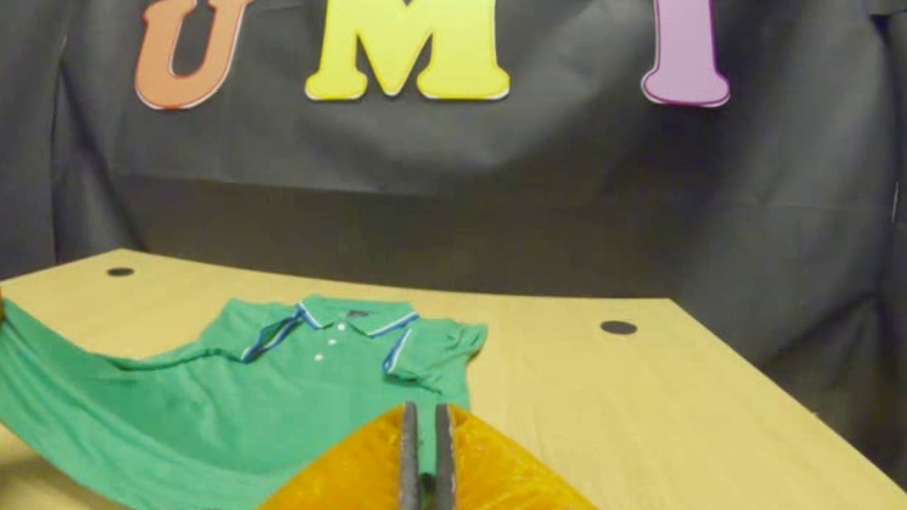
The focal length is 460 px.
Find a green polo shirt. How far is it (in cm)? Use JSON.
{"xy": [184, 428], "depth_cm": 31.0}
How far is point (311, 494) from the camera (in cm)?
8.2
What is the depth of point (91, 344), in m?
0.427
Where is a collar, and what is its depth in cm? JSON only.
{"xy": [377, 318], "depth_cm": 60.9}
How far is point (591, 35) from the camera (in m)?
0.660
